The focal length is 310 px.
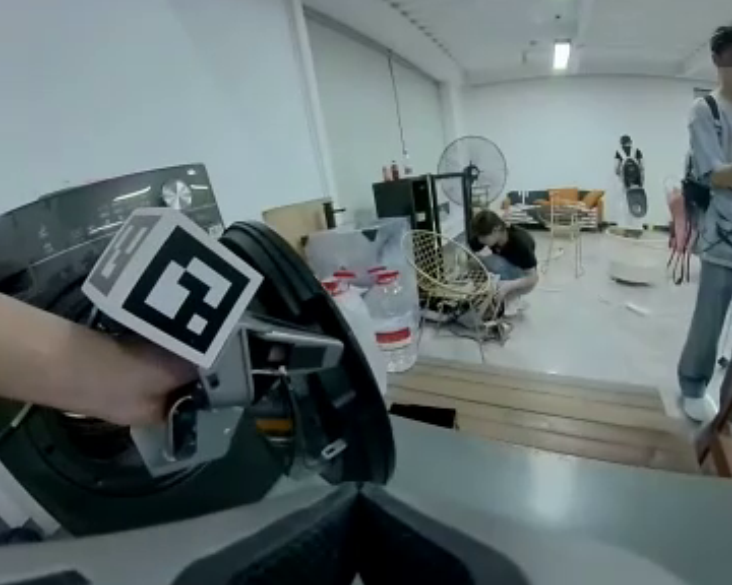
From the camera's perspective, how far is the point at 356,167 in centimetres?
286.6

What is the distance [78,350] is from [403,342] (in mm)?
1461

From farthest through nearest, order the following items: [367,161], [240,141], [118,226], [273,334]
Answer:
[367,161] → [240,141] → [118,226] → [273,334]

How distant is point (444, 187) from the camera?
3.17 m

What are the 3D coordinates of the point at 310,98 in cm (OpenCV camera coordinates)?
(-38.0, -136.5, 200.1)

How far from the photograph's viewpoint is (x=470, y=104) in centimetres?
534.5

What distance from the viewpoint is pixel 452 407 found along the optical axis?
3.799 ft

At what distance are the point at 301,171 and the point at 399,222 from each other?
0.73m

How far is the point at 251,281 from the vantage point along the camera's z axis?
0.17 m

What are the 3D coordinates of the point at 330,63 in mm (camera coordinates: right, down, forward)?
(-305, -2061, 2487)

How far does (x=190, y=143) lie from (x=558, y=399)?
6.681 feet

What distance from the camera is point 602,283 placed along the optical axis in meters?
2.66

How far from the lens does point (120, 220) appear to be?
0.46 meters

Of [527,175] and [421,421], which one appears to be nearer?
[421,421]

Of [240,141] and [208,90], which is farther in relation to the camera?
[240,141]

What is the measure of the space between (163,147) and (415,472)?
1633 mm

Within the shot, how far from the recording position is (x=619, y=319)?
77.55 inches

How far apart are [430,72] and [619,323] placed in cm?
455.4

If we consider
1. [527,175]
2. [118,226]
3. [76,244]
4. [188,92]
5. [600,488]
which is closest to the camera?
[76,244]

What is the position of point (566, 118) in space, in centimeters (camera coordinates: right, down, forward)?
(341.1, -308.0, 454.1)

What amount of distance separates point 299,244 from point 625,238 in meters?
3.10

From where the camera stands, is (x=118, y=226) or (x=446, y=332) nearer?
(x=118, y=226)

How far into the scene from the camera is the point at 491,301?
81.15 inches
